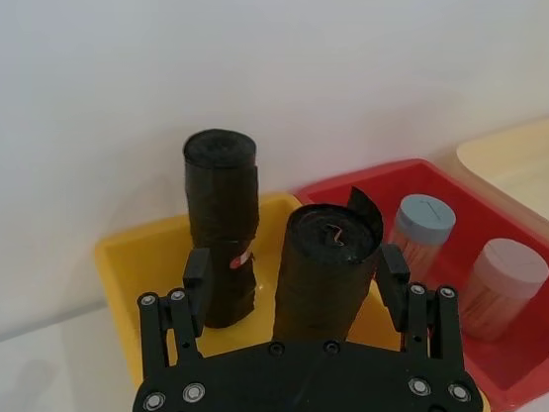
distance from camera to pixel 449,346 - 0.126 m
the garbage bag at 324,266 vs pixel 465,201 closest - the garbage bag at 324,266
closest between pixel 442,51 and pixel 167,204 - pixel 167,204
